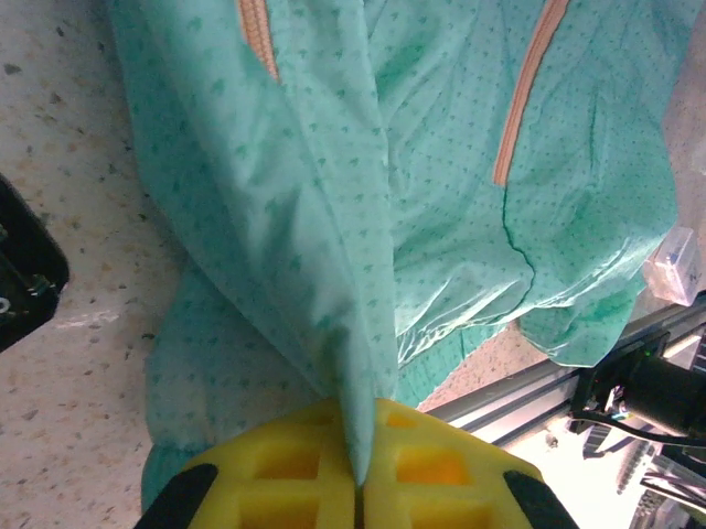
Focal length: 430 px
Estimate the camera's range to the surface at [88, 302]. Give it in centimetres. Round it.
roughly 12 cm
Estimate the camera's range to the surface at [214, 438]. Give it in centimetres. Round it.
roughly 13 cm
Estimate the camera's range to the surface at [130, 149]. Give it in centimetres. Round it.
roughly 12 cm
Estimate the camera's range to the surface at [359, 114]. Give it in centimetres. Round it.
roughly 12 cm
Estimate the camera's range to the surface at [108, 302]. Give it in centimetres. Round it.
roughly 12 cm
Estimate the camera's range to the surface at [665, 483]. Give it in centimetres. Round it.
roughly 67 cm
